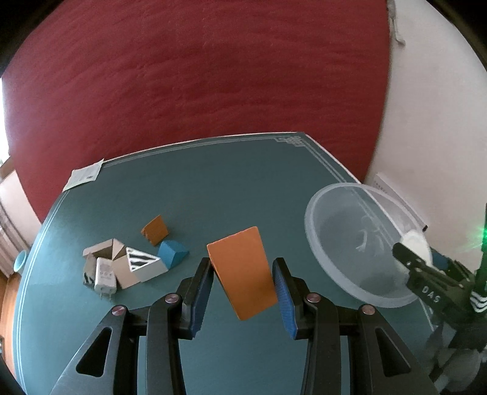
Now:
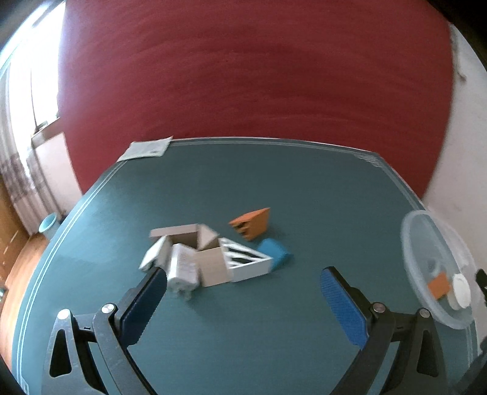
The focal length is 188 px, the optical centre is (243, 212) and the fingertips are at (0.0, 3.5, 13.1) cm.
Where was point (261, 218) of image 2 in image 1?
[156, 224]
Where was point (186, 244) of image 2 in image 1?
[104, 256]
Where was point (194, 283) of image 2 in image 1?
[113, 286]
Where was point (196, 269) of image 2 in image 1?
[114, 275]
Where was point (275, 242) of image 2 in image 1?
[169, 243]
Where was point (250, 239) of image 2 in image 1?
[155, 243]
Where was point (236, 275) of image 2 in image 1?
[138, 276]
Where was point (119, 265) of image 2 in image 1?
[70, 282]
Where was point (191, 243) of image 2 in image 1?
[108, 255]
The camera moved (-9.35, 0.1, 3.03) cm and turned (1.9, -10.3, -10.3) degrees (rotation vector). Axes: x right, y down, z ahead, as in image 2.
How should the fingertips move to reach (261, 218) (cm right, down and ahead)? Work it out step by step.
Match in image 1: (156, 224)
Lens distortion: too large to triangulate
Depth by eye ≈ 21.4 cm
Right of the camera = (x - centre x) × depth / focal length = (261 - 243) × 21.4 / 188 = 2.0 cm
Down from the camera = (y - centre y) × depth / focal length = (218 - 212) × 21.4 / 188 = 0.7 cm
From the fingertips = (right, down, depth) - fingertips = (2.0, 0.7, 21.4) - (0.0, 3.5, 13.1) = (2.0, -2.8, 8.3) cm
Between the fingers? no
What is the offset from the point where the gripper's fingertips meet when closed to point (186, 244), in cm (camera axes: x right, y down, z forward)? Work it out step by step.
Match in image 1: (104, 256)
Lens distortion: too large to triangulate
Depth by eye ≈ 20.8 cm
Right of the camera ≈ -6.6 cm
Down from the camera ≈ 3.6 cm
From the fingertips = (right, down, depth) - fingertips = (-6.6, 3.6, 20.8) - (0.0, 3.5, 13.1) = (-6.6, 0.1, 7.7) cm
Between the fingers? no
